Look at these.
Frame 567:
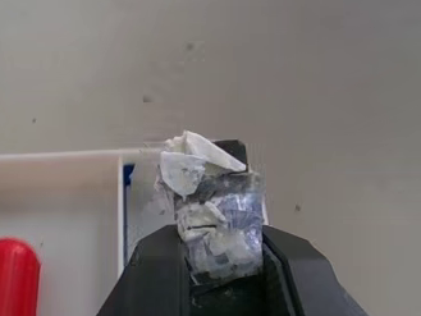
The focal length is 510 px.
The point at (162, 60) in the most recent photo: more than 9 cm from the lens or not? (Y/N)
Y
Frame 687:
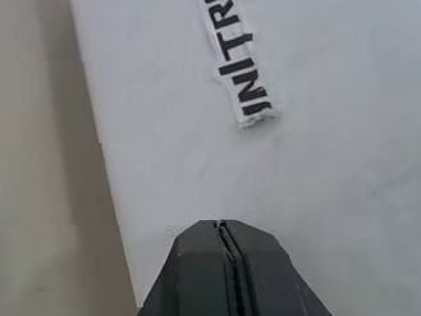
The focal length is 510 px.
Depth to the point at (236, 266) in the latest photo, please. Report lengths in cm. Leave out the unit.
7.4
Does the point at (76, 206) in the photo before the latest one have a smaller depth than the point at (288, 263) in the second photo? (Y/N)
N
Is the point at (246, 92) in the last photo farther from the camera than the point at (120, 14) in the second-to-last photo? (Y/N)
N
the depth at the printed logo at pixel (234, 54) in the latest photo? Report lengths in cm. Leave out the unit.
11.6
